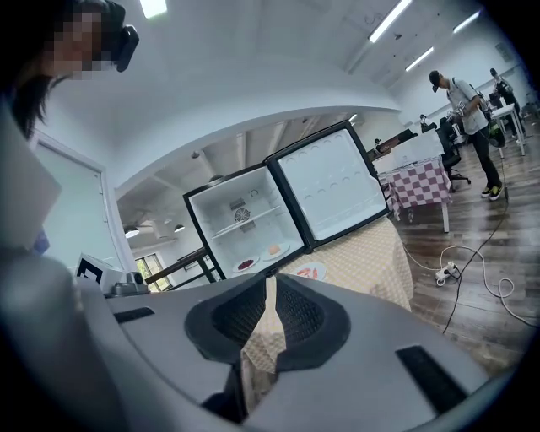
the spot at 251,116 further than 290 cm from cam No.
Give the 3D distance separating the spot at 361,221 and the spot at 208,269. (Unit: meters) 1.355
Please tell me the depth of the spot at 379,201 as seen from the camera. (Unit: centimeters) 42.9
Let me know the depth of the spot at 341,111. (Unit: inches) 79.4
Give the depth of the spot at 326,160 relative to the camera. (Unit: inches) 19.6
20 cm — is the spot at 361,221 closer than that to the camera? No.
